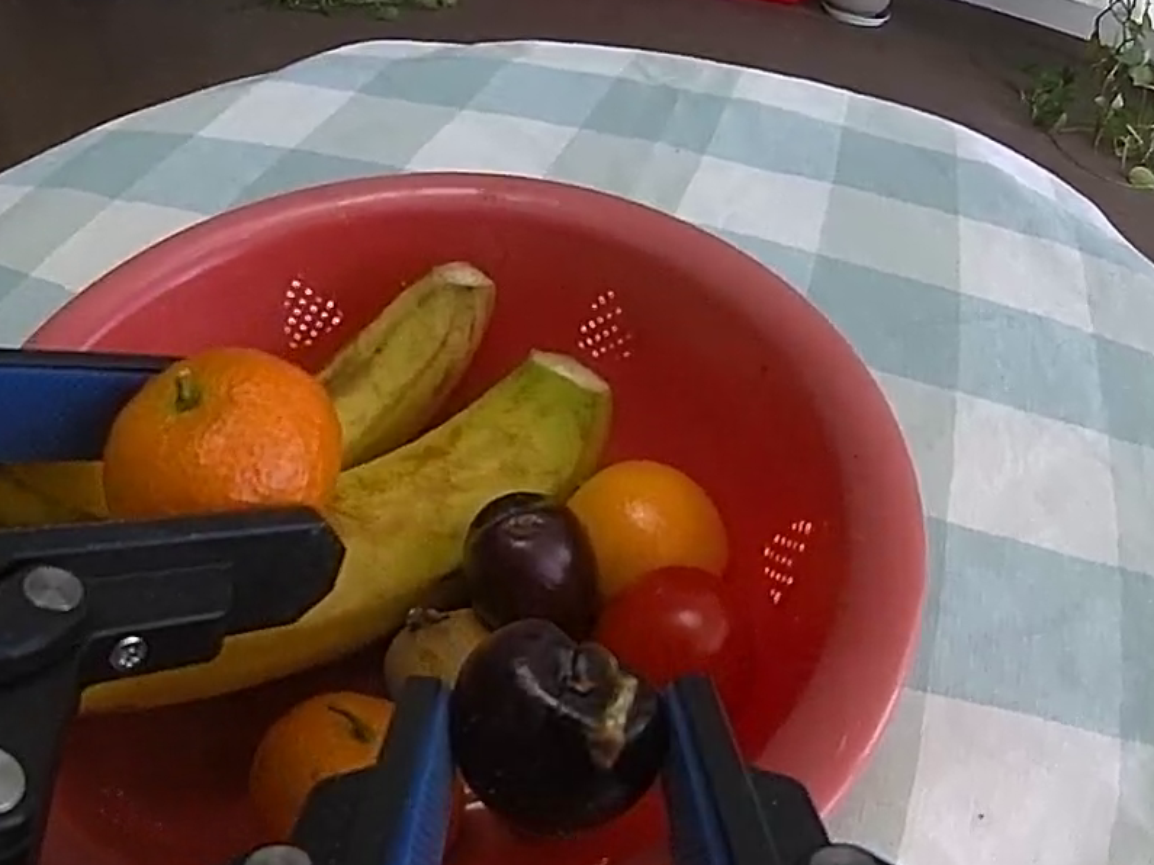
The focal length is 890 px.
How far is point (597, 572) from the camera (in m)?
0.180
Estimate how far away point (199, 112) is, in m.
0.367
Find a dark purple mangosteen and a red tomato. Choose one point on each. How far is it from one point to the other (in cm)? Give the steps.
Dark purple mangosteen: at (559, 727), depth ≈ 10.9 cm
Red tomato: at (668, 621), depth ≈ 15.4 cm
Difference across the image ≈ 2.0 cm
Depth difference = 15.4 - 10.9 = 4.5 cm
Total distance = sqrt(difference across the image^2 + depth difference^2) = sqrt(2.0^2 + 4.5^2) = 4.9 cm
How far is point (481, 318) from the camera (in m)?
0.216
